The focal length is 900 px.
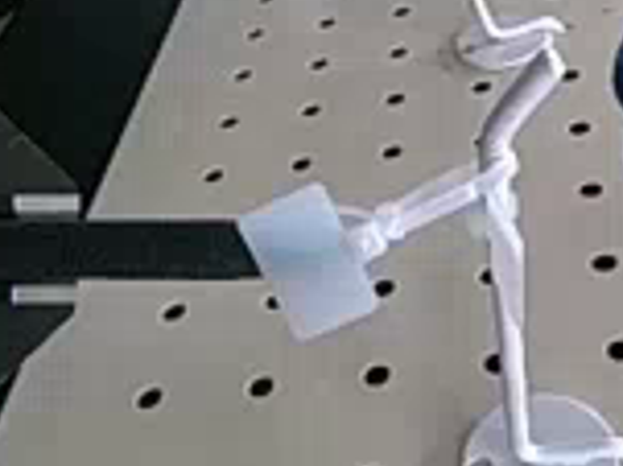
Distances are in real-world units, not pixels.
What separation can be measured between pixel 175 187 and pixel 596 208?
0.438ft

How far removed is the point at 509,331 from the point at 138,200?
0.172 m

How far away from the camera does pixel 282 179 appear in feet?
0.933

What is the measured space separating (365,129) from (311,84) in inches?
1.49

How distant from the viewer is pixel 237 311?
9.67 inches

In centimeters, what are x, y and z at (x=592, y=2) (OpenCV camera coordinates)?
(10.2, -8.4, 31.5)

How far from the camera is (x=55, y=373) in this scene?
0.246 meters

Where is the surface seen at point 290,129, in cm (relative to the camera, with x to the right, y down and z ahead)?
(-0.6, -3.4, 30.3)

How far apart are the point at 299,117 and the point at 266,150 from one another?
0.73 inches

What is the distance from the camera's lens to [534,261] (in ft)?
0.754

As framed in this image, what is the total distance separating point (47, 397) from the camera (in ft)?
0.792

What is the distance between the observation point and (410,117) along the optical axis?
29.1 centimetres

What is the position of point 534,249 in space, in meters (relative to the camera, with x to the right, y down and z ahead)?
(0.060, 0.004, 0.233)

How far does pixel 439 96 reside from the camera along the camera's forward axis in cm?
29.5

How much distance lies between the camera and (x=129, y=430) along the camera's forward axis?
0.225 meters

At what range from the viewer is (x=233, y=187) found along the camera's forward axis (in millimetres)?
287

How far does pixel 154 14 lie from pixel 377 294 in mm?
258

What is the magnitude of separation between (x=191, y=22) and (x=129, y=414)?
199mm
